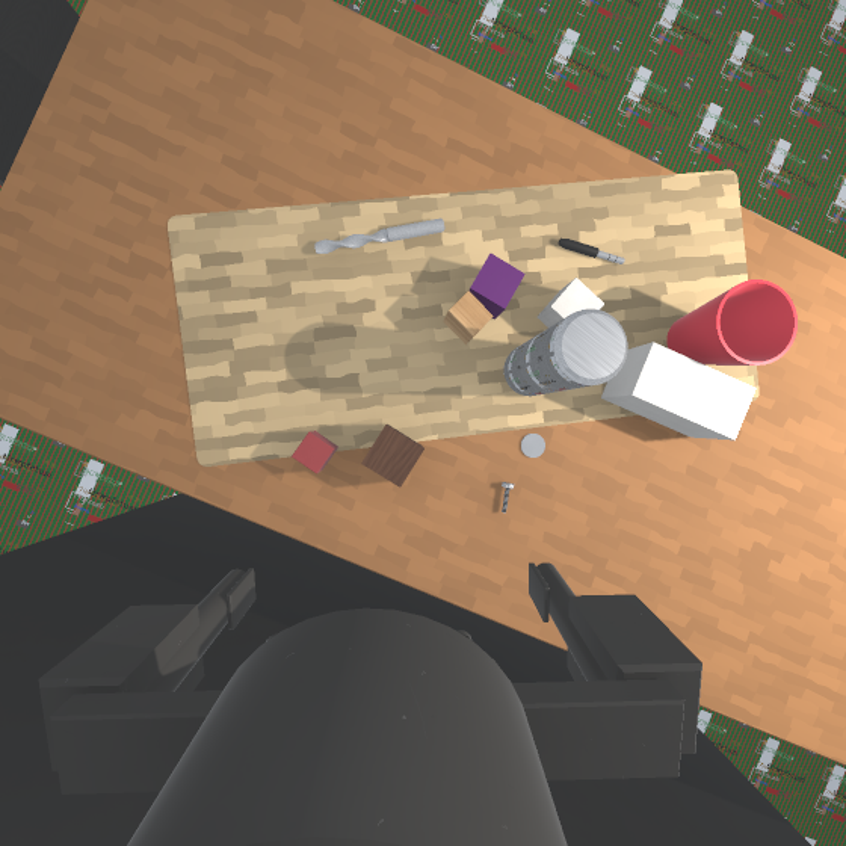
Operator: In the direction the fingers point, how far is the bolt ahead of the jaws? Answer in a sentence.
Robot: For the fingertips to be even with the bolt, the arm must advance 24.7 cm.
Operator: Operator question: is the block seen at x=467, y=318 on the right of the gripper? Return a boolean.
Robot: True
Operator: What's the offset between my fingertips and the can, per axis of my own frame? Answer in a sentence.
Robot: The gripper-frame move from the fingertips to the can is 11.2 cm to the right, 8.5 cm up and 13.4 cm forward.
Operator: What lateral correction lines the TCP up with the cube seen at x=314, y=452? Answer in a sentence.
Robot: The lateral shift required before the jaws line up with the cube seen at x=314, y=452 is 8.7 cm to the left.
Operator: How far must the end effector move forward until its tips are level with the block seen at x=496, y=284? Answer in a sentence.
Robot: Ignoring sideways offset, the block seen at x=496, y=284 is ahead of the fingertips along the gripper's pointing direction by 23.7 cm.
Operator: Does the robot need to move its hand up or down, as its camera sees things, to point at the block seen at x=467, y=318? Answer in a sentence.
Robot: To line up on the block seen at x=467, y=318, the camera view shows the gripper should go up.
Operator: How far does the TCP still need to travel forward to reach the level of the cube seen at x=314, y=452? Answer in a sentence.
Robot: The axial distance from the jaws to the cube seen at x=314, y=452 is 22.2 cm.
